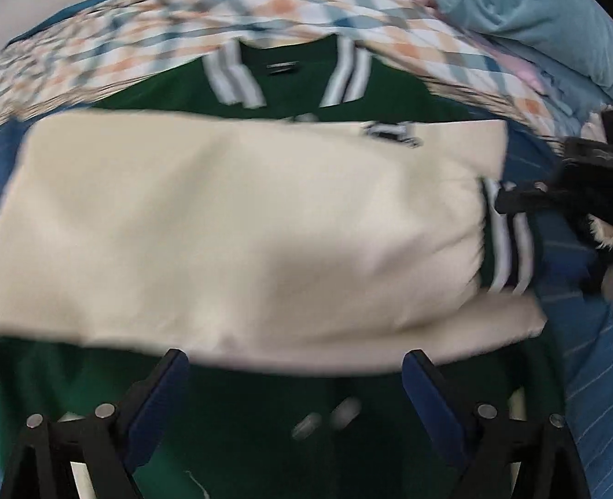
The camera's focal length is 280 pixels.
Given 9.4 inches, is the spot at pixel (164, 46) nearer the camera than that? no
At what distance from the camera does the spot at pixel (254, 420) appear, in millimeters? approximately 143 millimeters
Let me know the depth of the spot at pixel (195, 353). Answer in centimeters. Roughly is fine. approximately 16 centimeters
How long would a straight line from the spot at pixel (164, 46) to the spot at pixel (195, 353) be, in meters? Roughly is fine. approximately 0.42 meters
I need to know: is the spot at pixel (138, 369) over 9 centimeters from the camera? yes
